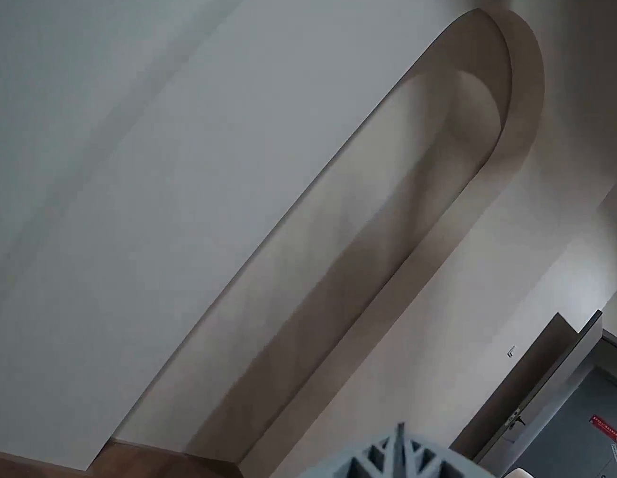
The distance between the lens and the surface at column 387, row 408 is 88.0 in.
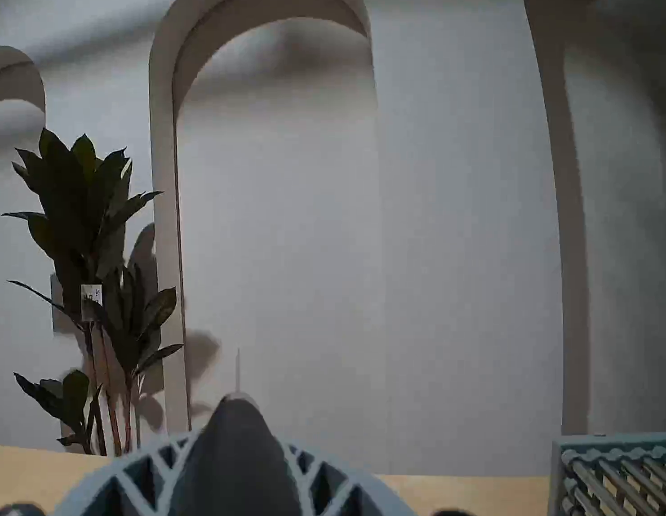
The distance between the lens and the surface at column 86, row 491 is 2.9 in.
